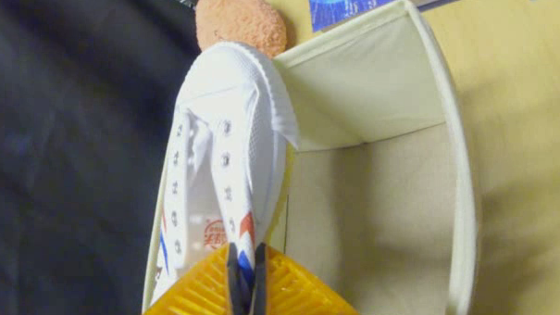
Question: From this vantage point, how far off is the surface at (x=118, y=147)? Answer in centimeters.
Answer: 55.7 centimeters

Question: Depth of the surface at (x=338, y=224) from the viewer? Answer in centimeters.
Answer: 30.0 centimeters

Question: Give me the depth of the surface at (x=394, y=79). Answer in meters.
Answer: 0.188 meters

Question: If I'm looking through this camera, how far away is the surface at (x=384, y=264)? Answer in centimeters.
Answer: 25.8 centimeters

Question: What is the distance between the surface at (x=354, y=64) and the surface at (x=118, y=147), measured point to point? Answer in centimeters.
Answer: 53.6 centimeters

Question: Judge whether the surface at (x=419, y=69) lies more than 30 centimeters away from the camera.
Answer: nope

